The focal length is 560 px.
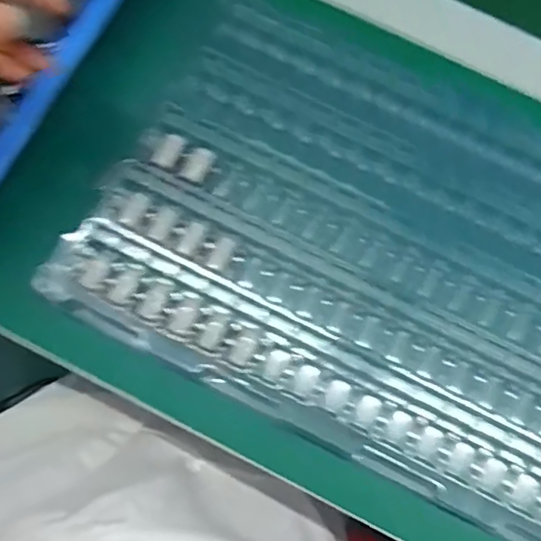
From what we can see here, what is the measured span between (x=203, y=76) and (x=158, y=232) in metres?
0.110

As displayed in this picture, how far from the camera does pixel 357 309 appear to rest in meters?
0.329

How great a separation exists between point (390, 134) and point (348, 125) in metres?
0.028

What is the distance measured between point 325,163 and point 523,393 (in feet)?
0.612

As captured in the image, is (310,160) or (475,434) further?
(310,160)

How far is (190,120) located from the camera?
1.241 feet

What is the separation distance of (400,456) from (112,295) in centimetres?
19.1

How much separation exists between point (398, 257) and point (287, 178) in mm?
86

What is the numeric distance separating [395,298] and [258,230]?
9.3 cm

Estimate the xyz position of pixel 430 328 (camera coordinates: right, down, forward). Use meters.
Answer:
(0.095, 0.034, 0.320)

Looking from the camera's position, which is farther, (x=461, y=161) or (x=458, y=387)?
(x=461, y=161)

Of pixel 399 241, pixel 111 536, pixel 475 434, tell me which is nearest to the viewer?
pixel 475 434

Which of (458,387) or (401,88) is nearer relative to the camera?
(458,387)

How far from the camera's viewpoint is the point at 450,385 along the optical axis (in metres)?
0.306

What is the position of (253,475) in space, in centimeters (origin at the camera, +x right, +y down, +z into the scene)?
(-1.5, 18.0, 48.1)

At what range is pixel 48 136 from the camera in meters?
0.383

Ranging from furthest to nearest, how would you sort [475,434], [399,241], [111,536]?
[111,536]
[399,241]
[475,434]

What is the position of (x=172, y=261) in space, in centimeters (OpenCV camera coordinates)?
(-5.6, -0.3, 35.0)

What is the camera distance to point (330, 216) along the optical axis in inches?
13.83

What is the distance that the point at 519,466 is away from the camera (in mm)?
290

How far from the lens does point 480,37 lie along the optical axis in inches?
15.57

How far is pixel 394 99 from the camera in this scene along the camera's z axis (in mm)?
374

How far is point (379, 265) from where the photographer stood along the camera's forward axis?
33.6 cm
